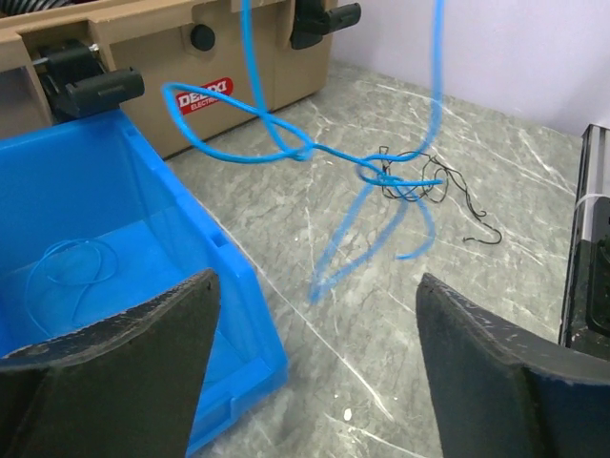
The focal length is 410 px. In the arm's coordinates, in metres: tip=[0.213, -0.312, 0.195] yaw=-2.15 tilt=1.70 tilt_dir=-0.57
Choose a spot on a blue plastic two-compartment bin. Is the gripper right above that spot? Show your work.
Blue plastic two-compartment bin: pixel (72, 181)
Going straight down, the gripper lands at: (302, 453)
Offset right in the image ≈ -0.199 m
Offset up in the image ≈ 0.170 m
Image right, in the arm's axes = (cos(yaw), sin(yaw)) = (cos(-2.15), sin(-2.15)) = (-0.547, -0.837)
Image up, in the arm's axes = (-sin(yaw), cos(yaw)) = (0.837, -0.547)
Move = offset right · image right + offset up · image up = -0.199 · (-0.547, -0.837) + 0.170 · (0.837, -0.547) = (0.251, 0.074) m
Goal = tip + move = (0.213, -0.312) + (0.251, 0.074) = (0.464, -0.238) m
Length of the move = √(0.251² + 0.074²) = 0.262 m
Lined up (within 0.02 m)? 0.262 ≥ 0.02, so no
